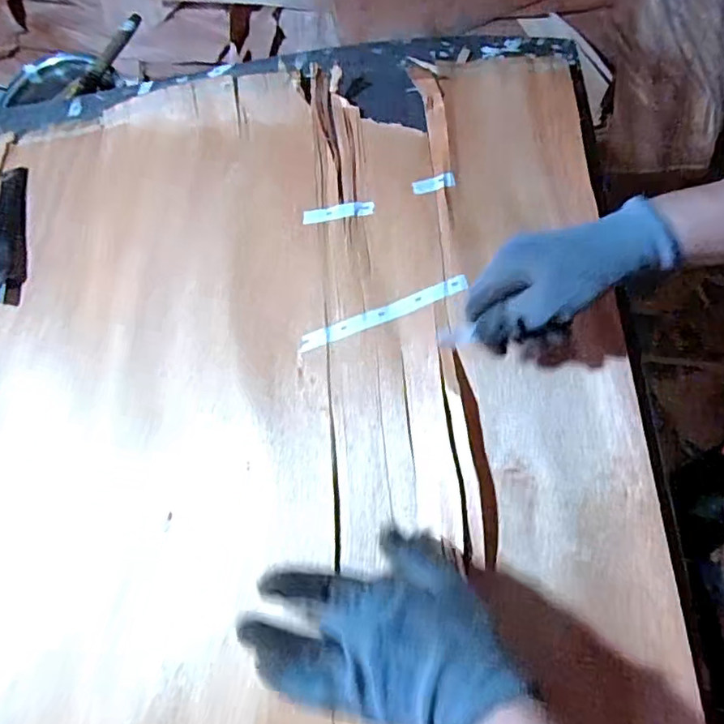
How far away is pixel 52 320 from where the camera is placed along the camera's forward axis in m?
0.503

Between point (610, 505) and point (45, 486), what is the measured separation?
0.437m

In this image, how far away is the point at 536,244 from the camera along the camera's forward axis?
0.353 m

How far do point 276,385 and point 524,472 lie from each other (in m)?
0.205

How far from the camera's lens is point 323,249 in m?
0.467

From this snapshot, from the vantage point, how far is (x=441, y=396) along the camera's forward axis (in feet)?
1.375

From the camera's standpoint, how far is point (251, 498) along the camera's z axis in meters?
0.419

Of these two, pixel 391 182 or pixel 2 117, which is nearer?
pixel 391 182

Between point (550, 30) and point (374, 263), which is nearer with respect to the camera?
point (374, 263)

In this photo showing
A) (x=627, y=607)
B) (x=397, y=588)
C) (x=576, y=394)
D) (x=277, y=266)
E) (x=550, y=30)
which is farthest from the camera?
(x=550, y=30)

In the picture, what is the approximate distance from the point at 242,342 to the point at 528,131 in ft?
1.068

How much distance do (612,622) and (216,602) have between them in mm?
277

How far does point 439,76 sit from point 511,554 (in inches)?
16.99

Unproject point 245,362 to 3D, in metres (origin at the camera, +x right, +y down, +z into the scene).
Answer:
(-0.094, -0.001, 0.448)

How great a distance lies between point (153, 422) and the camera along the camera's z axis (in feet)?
1.470

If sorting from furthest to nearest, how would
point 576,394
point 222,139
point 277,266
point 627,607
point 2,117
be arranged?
point 2,117, point 222,139, point 277,266, point 576,394, point 627,607

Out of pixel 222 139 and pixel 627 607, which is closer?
pixel 627 607

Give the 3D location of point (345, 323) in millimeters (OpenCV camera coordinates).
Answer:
(-13, -33, 445)

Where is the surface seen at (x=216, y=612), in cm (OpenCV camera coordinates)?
(-10.2, 17.6, 39.7)

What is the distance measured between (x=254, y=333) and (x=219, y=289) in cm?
5.1

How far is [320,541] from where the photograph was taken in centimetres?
39.6

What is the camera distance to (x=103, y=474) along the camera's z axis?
444 mm

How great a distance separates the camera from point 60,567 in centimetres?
42.5
